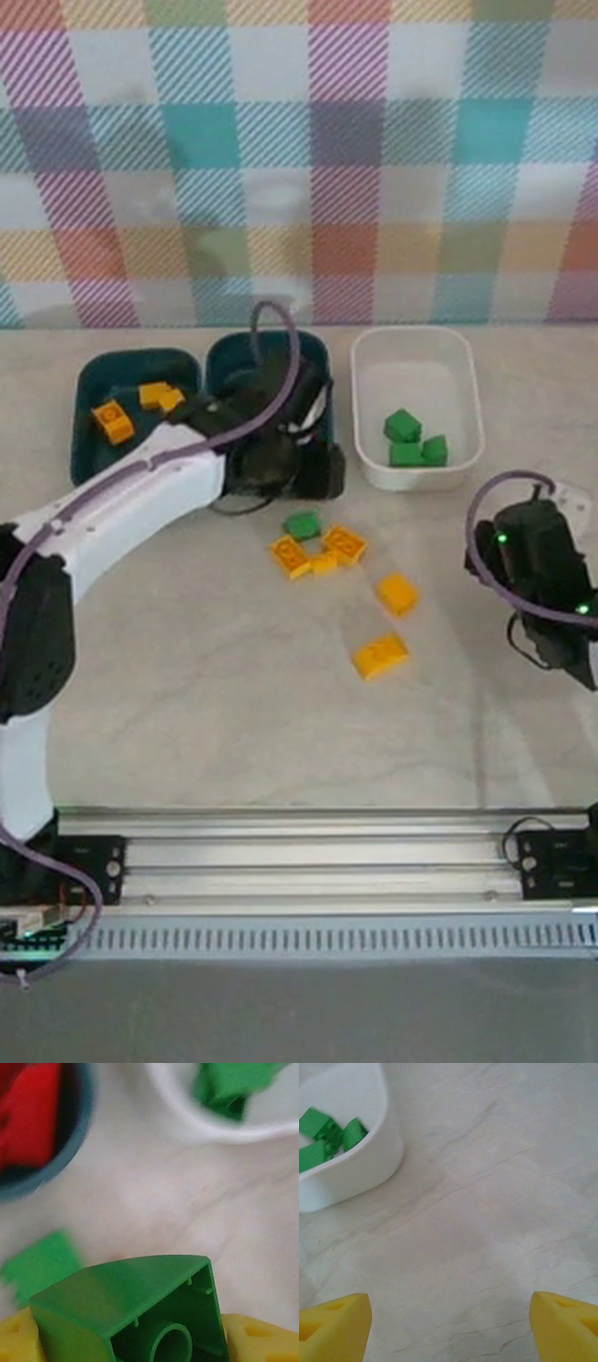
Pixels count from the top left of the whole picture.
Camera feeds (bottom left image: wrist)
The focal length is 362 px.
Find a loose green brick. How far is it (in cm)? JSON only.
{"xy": [41, 1265], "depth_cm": 19.6}
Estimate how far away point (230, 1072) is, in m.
0.203
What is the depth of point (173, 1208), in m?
0.235
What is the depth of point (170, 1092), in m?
0.168
